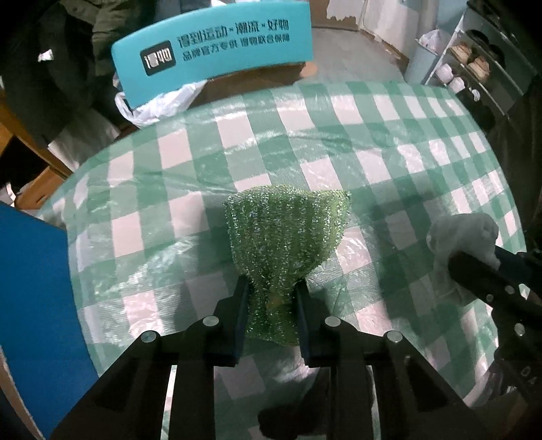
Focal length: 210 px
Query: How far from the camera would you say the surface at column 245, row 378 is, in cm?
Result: 12.7cm.
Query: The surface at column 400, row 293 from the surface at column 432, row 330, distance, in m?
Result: 0.059m.
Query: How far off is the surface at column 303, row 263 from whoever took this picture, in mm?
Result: 110mm.
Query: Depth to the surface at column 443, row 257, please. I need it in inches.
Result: 6.2in.
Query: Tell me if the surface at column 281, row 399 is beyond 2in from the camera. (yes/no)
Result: Yes.
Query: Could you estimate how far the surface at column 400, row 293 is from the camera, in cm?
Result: 15.1cm.
